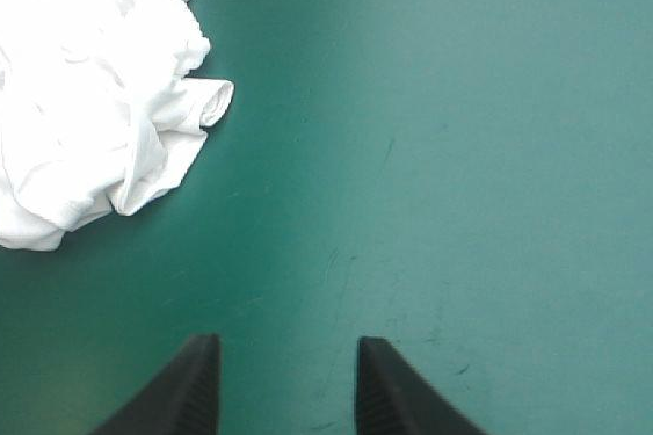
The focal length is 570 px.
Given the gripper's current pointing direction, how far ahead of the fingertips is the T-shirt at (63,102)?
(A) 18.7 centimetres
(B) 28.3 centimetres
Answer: B
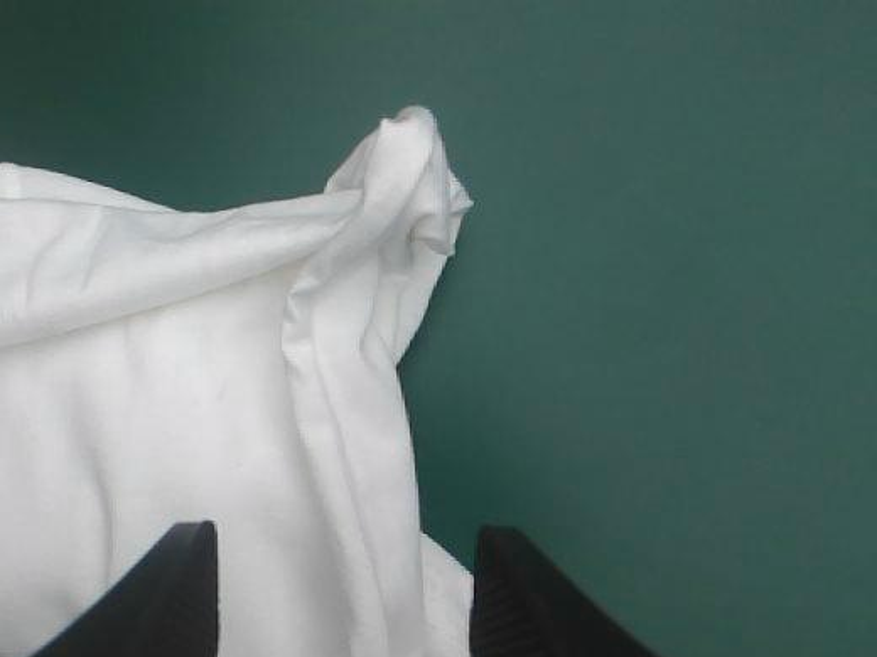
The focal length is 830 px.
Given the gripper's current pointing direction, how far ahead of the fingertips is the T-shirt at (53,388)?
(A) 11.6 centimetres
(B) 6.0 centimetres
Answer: A
